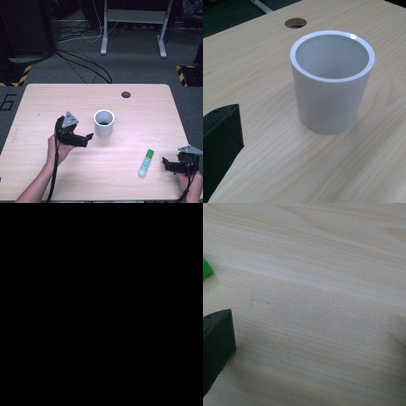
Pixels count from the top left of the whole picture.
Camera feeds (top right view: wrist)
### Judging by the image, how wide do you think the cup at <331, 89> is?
3 in

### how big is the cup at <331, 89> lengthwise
5 in

